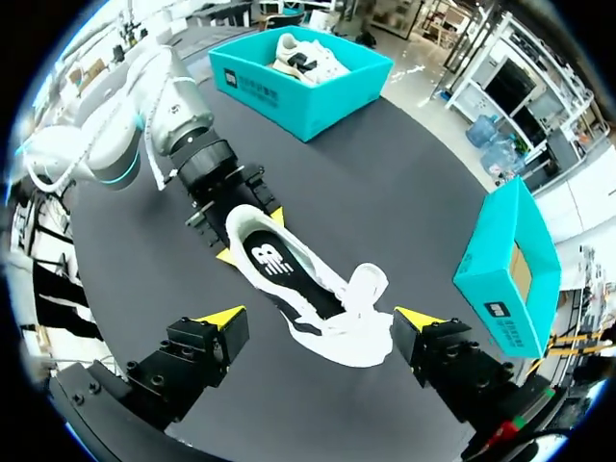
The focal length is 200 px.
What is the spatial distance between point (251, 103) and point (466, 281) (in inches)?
23.82

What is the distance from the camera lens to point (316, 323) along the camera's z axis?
21.4cm

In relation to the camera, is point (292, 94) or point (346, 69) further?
point (346, 69)

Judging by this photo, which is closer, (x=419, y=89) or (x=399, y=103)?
(x=399, y=103)

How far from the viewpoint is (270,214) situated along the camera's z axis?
273mm

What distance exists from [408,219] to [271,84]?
1.222 feet

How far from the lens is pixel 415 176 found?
400 millimetres

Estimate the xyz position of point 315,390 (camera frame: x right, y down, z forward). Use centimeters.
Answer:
(-1.0, 25.3, 26.4)

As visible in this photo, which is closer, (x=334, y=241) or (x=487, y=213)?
(x=334, y=241)

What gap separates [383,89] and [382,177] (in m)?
2.064

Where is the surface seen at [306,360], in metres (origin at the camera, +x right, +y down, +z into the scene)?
(-0.023, 0.196, 0.278)

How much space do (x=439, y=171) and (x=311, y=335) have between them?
0.455m

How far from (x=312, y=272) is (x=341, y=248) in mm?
76

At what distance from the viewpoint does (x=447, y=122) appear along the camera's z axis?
169.6cm

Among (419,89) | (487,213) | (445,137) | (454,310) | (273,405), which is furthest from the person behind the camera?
(419,89)

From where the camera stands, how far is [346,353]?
0.251 metres

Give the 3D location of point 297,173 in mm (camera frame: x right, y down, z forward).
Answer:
(-43, -118, 362)

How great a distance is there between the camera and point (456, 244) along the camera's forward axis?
0.370 metres

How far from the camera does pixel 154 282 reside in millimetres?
272

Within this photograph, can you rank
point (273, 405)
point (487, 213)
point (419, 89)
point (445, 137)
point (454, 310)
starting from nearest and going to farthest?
point (273, 405) → point (454, 310) → point (487, 213) → point (445, 137) → point (419, 89)

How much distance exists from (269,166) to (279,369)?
35.7 centimetres

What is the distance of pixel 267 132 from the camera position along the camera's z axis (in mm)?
383

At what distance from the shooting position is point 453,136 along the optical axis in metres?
1.641
